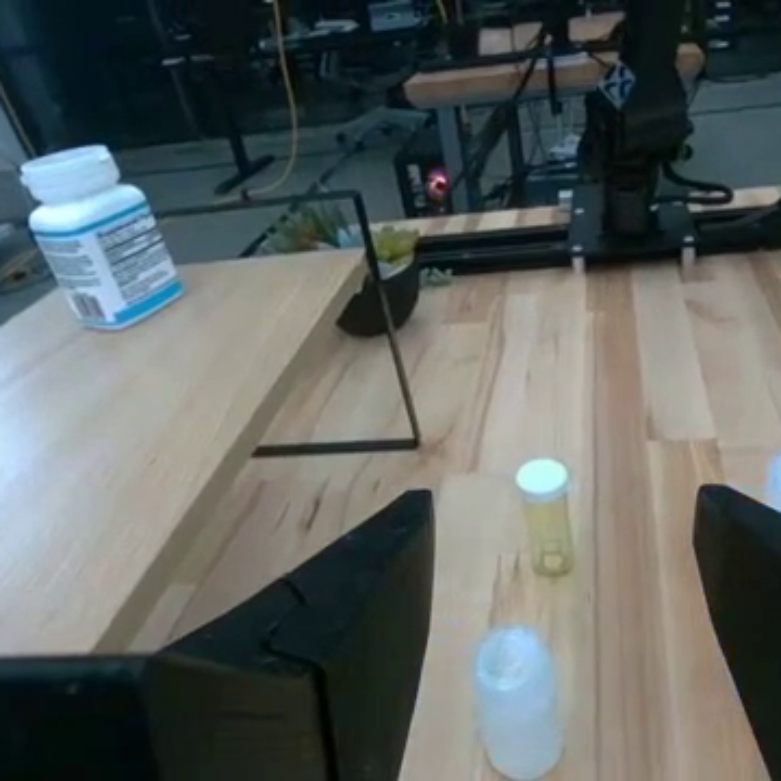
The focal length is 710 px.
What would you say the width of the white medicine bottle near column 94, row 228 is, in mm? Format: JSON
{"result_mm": 55}
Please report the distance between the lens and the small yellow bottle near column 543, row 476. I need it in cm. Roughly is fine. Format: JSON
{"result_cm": 35}
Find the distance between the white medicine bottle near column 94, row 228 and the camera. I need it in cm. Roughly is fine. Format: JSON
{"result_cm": 34}
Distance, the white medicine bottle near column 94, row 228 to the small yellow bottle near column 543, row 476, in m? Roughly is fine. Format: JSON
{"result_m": 0.25}
